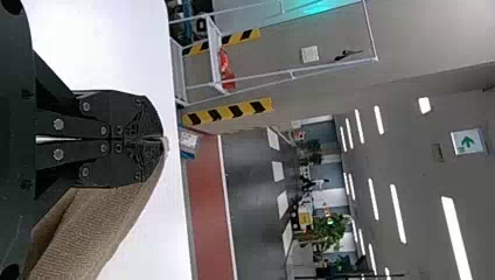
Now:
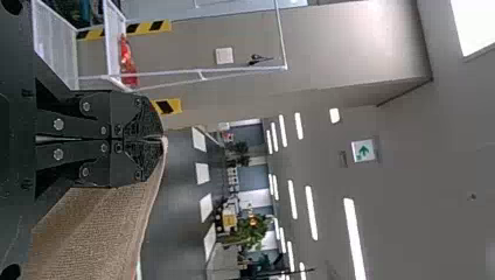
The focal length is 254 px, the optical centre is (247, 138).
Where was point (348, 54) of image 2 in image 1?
[447, 36]
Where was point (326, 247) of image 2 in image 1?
[418, 251]
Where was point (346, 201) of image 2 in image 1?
[444, 200]
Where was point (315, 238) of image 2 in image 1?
[404, 241]
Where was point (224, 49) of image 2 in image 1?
[310, 48]
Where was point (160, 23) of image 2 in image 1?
[249, 32]
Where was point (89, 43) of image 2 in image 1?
[192, 58]
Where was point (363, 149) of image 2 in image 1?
[467, 140]
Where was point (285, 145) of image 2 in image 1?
[362, 141]
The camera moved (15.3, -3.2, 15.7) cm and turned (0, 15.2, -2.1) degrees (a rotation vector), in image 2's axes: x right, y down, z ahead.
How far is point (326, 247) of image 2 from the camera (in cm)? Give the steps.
In image 1: (418, 251)
Lens distortion: small
With the camera's turn undone = (418, 251) rotated by (0, -15.2, 2.1) degrees = (330, 241)
Shift in y = 241 − 247 = -6 px, too small to triangulate
Estimated depth ≈ 525.5 cm
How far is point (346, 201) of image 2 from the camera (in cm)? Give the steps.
In image 1: (444, 200)
Lens distortion: small
With the camera's turn undone = (444, 200) rotated by (0, -15.2, 2.1) degrees = (351, 196)
Shift in x = 351 − 346 = 5 px, too small to triangulate
Estimated depth ≈ 376.8 cm
